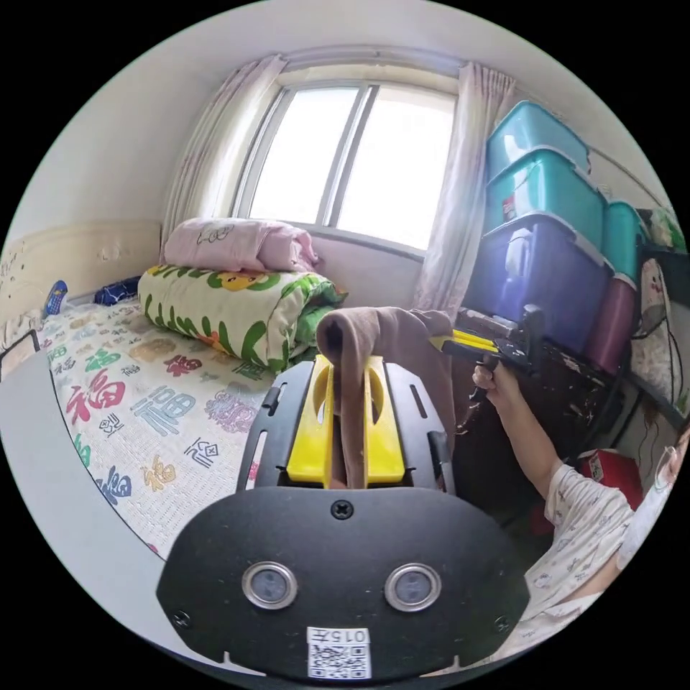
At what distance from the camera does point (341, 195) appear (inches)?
50.4 inches or so.
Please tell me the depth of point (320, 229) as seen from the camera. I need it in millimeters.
About 1246 millimeters from the camera.
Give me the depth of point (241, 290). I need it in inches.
27.3 inches.
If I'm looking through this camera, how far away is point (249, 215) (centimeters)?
Looks like 148.9 centimeters.
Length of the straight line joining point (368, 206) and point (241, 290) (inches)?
It's about 46.7 inches.
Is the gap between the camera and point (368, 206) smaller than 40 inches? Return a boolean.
false
